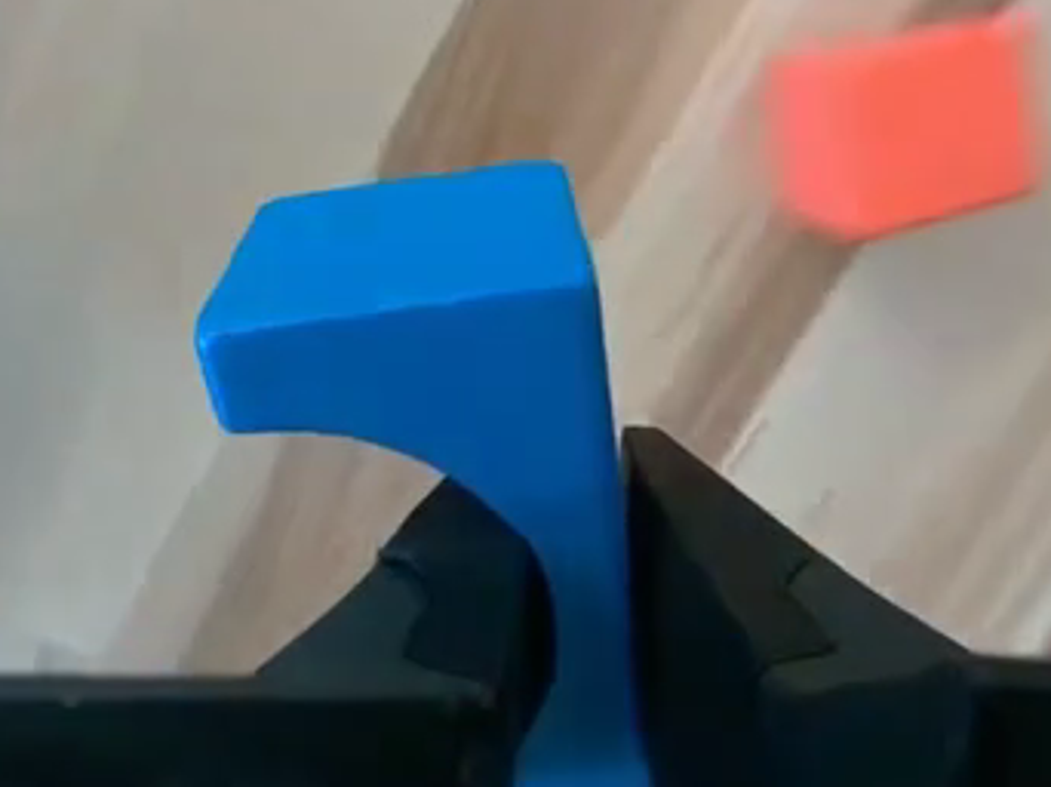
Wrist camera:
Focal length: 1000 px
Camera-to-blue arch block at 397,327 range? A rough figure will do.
Depth: 7 centimeters.
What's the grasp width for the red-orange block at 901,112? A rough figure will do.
Maybe 3 centimeters.
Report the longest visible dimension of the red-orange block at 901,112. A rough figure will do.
My estimate is 4 centimeters.
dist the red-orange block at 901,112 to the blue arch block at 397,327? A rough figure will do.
approx 12 centimeters
